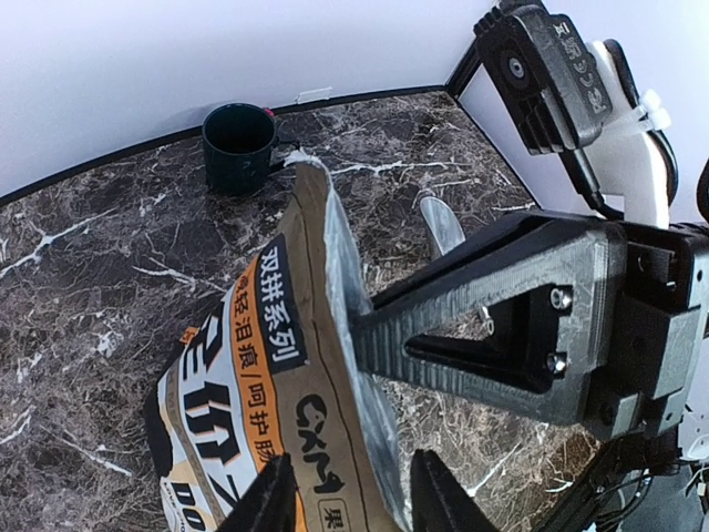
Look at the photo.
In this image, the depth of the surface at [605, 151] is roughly 10.5 cm.
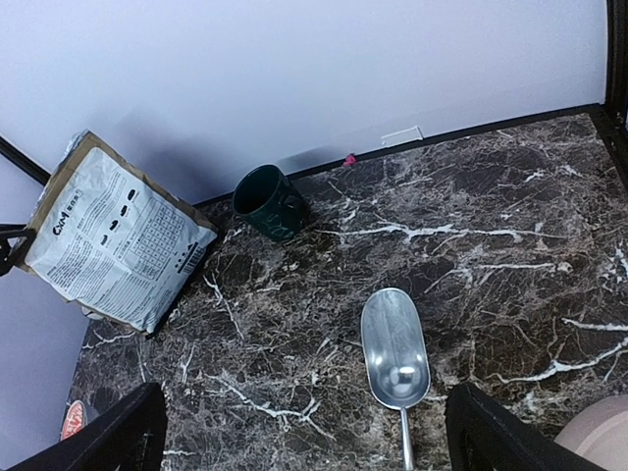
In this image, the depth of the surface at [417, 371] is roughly 27.8 cm.
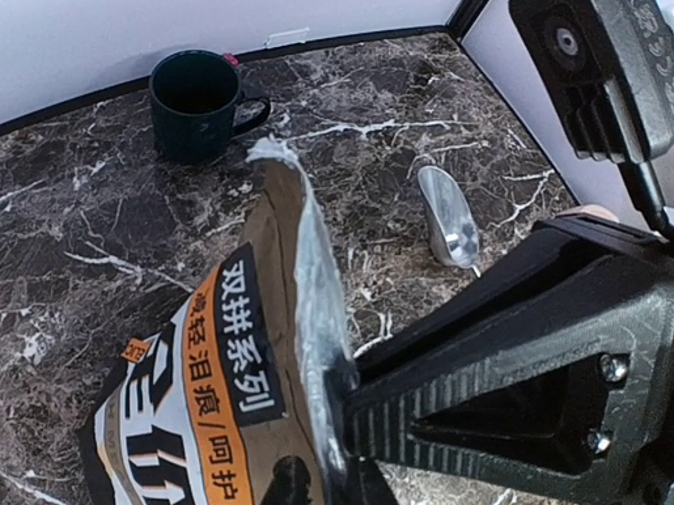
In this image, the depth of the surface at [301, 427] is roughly 11.0 cm.
